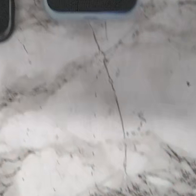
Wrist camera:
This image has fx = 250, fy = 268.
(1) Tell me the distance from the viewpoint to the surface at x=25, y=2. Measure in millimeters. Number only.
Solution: 210
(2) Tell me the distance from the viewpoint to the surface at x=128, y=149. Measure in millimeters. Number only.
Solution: 211
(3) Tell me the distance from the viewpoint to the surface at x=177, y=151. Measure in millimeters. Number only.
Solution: 219
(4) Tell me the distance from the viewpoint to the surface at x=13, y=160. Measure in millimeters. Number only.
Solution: 192
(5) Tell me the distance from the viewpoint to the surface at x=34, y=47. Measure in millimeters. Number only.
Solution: 207
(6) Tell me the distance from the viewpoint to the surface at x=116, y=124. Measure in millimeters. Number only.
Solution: 212
